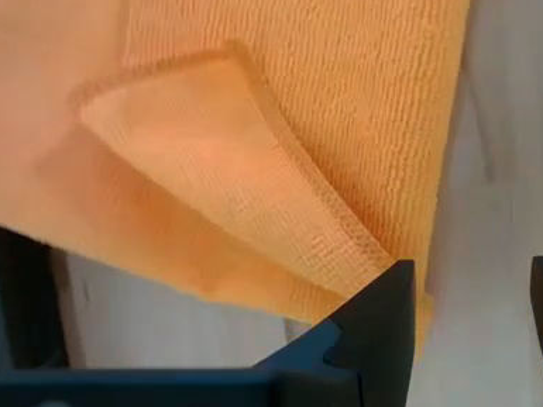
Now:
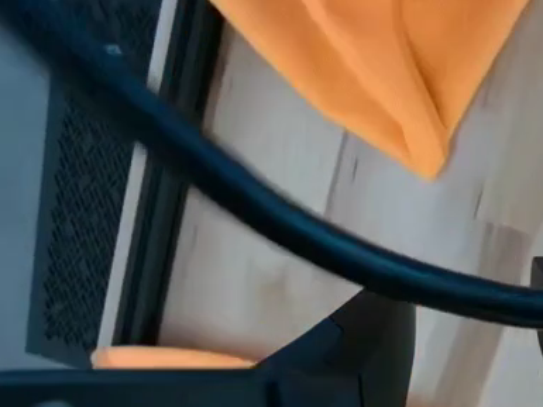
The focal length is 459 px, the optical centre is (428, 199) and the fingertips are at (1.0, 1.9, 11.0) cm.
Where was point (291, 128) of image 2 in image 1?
[173, 324]
